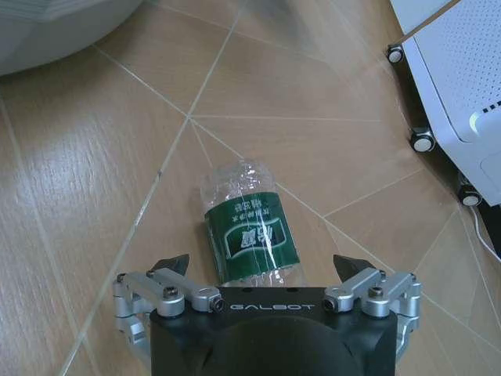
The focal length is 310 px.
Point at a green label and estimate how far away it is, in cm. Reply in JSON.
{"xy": [249, 234], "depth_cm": 21.4}
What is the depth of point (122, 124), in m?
0.246
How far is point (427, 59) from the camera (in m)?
0.943
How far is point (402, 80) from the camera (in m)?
1.145
